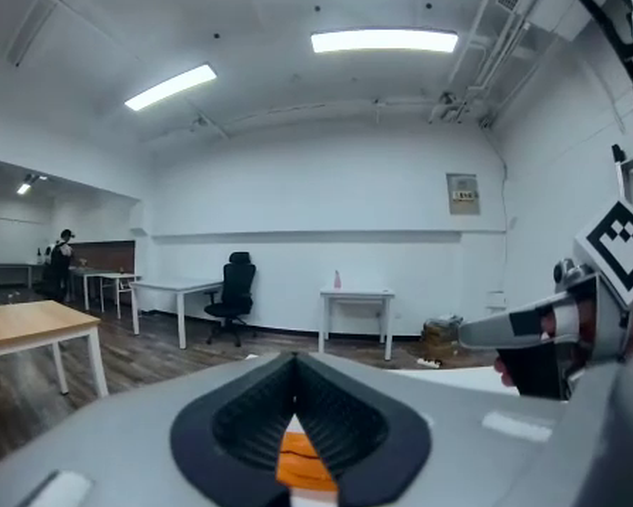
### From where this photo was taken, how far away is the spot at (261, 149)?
It's about 2.56m away.

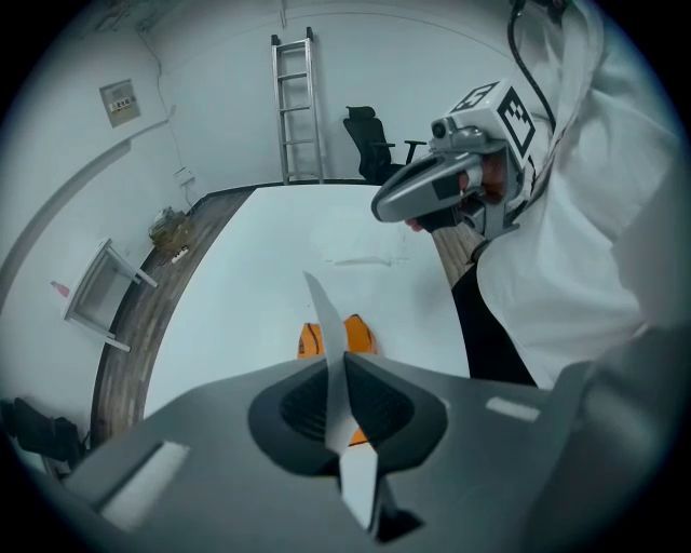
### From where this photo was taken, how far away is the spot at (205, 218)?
It's about 1.60m away.

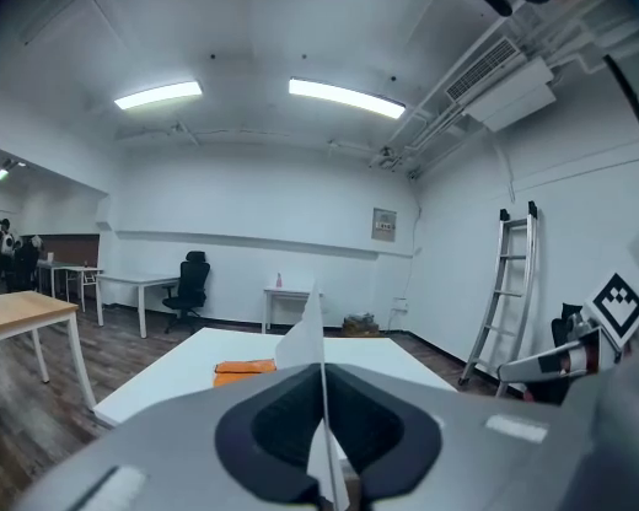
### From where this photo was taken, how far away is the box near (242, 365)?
It's about 0.36m away.

